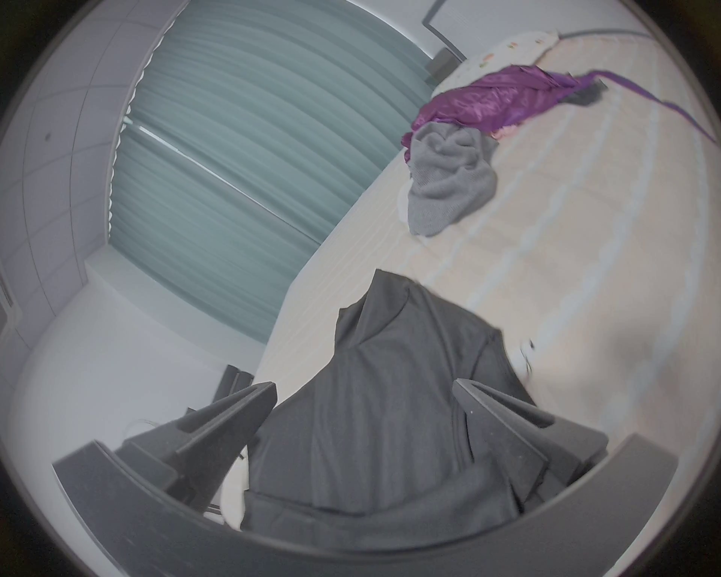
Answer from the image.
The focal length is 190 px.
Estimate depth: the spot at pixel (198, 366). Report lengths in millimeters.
About 1720 mm.

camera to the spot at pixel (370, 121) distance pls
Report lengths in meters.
About 1.084 m.

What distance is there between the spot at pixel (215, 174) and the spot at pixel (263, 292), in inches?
About 46.4 in.

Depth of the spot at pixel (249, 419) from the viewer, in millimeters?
About 64 mm.

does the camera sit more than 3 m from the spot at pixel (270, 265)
No.

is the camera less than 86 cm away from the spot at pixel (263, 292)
No.

